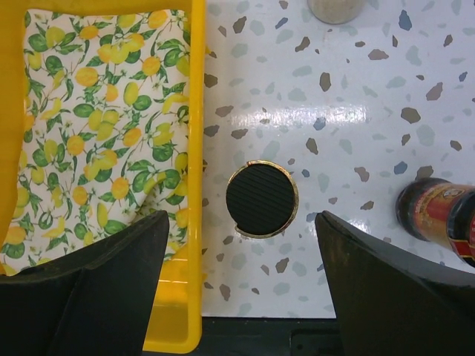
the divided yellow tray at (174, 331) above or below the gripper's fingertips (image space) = below
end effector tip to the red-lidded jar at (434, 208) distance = 19.0 cm
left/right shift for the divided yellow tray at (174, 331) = left: 7.1 cm
